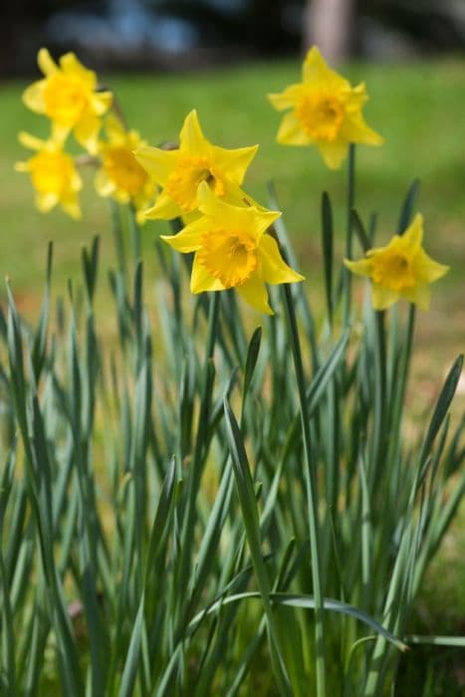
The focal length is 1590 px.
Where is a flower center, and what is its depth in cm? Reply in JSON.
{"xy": [228, 256], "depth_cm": 96.9}
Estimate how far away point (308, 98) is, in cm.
120.6
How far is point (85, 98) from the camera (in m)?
1.27
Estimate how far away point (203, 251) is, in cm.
96.6
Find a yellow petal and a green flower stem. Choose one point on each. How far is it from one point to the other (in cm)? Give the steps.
Yellow petal: pixel (275, 263), depth ≈ 97.0 cm
Green flower stem: pixel (197, 454), depth ≈ 105.5 cm
Difference in the image plane ≈ 13.2 cm
Depth difference = 105.5 - 97.0 = 8.5 cm
Total distance = √(difference in the image plane² + depth difference²) = √(13.2² + 8.5²) = 15.7 cm
